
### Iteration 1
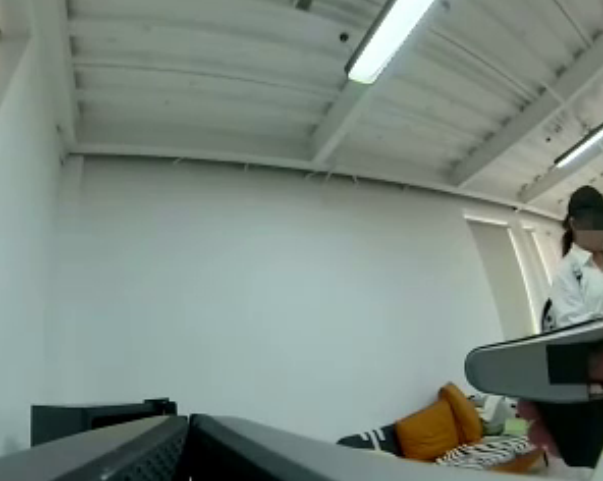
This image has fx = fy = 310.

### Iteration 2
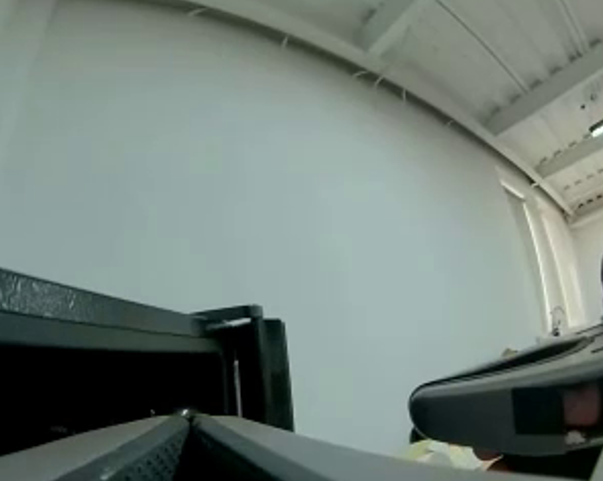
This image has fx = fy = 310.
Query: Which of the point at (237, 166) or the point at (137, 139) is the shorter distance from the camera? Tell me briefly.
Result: The point at (137, 139) is the nearer one.
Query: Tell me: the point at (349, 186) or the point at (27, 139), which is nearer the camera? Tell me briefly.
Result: I'd say the point at (27, 139).
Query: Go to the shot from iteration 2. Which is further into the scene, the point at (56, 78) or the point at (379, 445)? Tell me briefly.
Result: The point at (379, 445) is the more distant one.
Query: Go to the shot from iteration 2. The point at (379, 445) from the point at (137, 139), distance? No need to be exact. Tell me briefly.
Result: Somewhere around 1.6 m.
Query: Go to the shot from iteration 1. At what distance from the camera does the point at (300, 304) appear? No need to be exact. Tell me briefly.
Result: 2.3 m or so.
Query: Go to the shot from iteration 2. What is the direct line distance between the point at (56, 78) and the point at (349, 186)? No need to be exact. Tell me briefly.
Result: I get 1.4 m.
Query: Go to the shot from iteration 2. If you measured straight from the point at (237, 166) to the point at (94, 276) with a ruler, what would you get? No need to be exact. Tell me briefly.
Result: ~0.7 m
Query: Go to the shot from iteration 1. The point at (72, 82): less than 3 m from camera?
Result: Yes
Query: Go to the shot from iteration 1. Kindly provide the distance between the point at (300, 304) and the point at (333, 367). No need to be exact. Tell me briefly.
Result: Just about 0.5 m.
